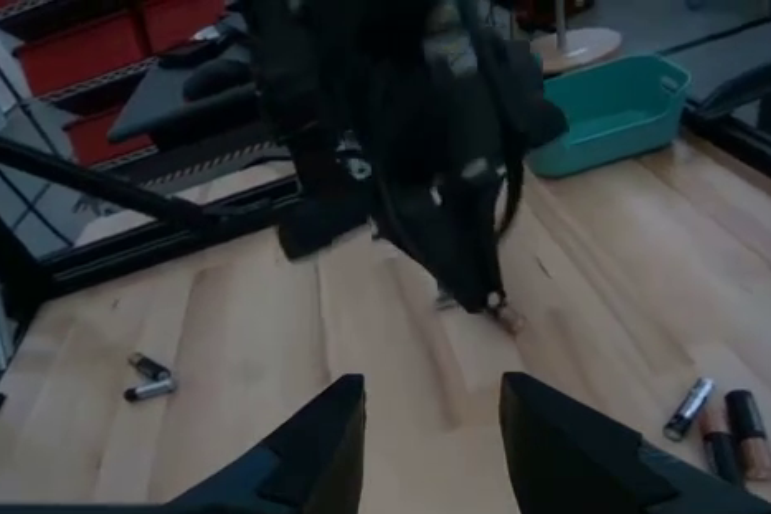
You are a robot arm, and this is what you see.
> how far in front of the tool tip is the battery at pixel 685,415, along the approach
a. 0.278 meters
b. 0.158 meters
b. 0.158 meters
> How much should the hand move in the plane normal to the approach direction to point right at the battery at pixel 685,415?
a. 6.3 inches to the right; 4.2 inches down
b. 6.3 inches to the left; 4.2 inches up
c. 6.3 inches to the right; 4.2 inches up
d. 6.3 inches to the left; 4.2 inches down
a. 6.3 inches to the right; 4.2 inches down
